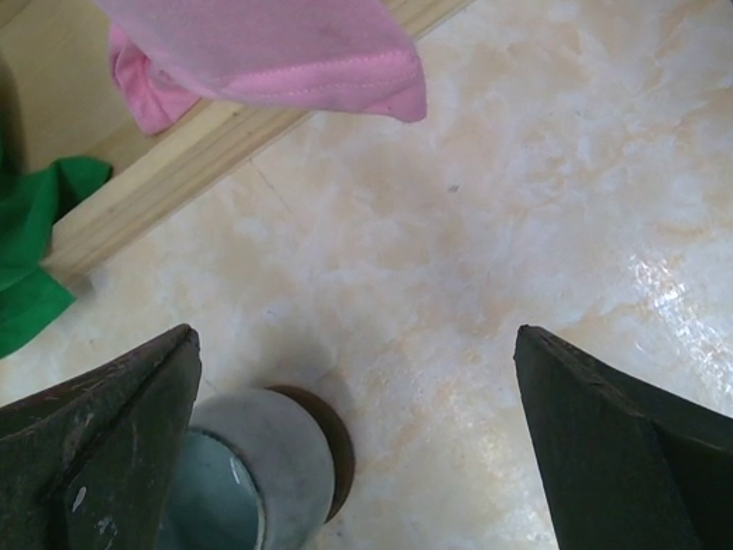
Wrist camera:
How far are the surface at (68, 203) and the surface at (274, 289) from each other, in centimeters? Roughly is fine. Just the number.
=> 16
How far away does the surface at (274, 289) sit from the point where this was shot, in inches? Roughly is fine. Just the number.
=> 14
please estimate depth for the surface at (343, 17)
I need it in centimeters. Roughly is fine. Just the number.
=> 12
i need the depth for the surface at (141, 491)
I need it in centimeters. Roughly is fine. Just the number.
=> 11
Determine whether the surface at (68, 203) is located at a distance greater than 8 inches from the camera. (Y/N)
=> Y.
